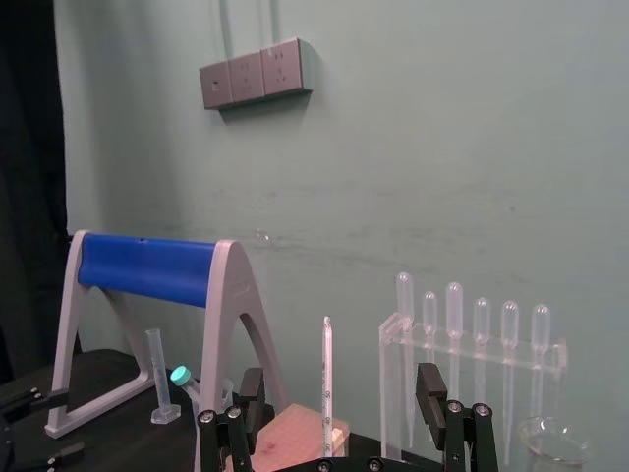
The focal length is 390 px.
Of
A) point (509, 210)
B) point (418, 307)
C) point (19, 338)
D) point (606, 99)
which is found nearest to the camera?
point (606, 99)

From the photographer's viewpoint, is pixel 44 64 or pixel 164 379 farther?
pixel 44 64

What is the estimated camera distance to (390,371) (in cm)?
39.3

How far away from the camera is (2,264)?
792 mm

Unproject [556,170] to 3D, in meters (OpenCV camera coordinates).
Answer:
(0.339, -0.102, 0.546)

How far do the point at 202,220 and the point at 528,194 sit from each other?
0.722 meters

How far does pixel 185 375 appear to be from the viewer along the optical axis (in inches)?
18.30

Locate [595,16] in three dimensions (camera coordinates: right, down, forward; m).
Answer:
(0.356, -0.291, 0.495)

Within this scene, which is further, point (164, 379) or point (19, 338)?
point (19, 338)

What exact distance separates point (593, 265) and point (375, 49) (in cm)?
47.6

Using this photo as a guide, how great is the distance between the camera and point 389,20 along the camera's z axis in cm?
63.1

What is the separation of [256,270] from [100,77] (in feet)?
2.395

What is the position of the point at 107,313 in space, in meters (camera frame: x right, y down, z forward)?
(-0.686, 0.231, 1.252)

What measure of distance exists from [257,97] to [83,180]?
2.628 feet

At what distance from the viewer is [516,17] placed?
0.539 metres

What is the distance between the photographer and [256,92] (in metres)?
0.760

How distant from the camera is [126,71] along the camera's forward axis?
1017 millimetres

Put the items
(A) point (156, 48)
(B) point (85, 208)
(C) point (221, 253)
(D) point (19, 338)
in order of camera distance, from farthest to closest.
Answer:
1. (B) point (85, 208)
2. (A) point (156, 48)
3. (D) point (19, 338)
4. (C) point (221, 253)

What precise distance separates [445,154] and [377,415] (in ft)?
1.713

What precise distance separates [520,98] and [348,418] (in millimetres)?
680

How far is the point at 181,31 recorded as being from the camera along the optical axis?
0.883 m

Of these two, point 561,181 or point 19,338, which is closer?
point 561,181

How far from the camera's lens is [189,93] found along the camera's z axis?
91.0cm
